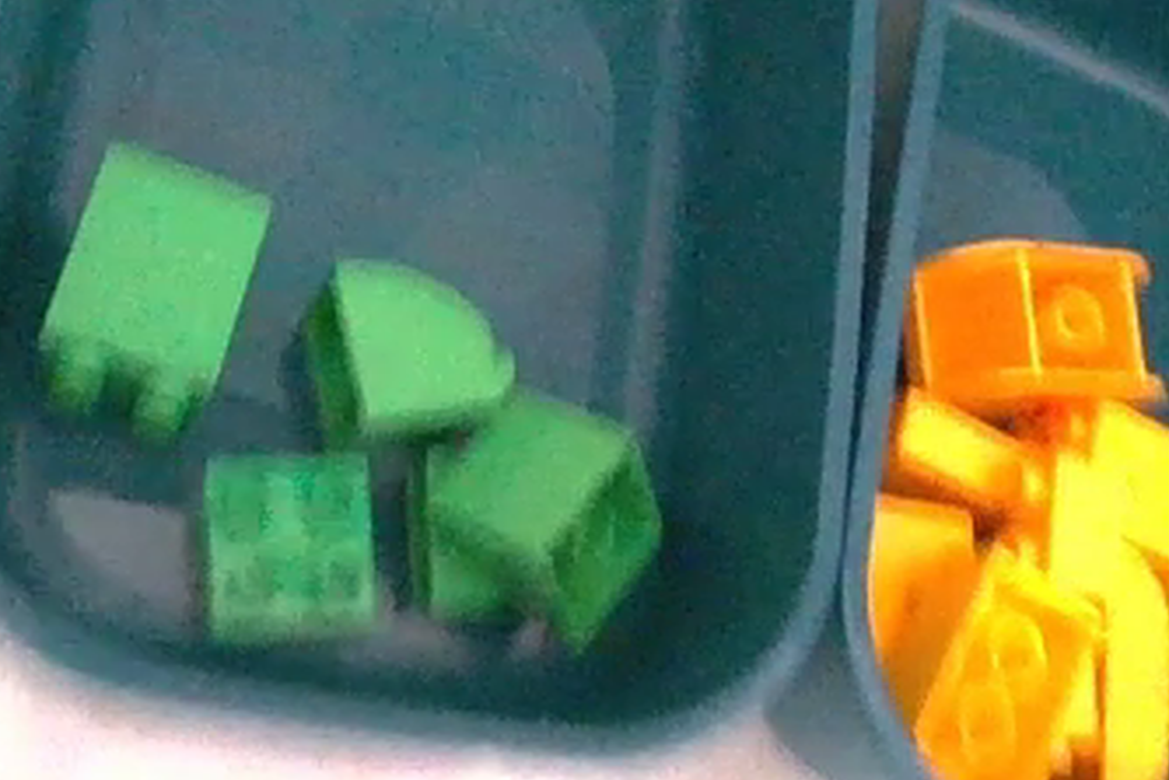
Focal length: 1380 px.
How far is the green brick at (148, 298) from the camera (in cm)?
26.1
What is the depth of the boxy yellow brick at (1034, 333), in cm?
32.5
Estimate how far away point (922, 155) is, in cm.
28.1
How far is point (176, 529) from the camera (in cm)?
27.6
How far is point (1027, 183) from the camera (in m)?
0.37
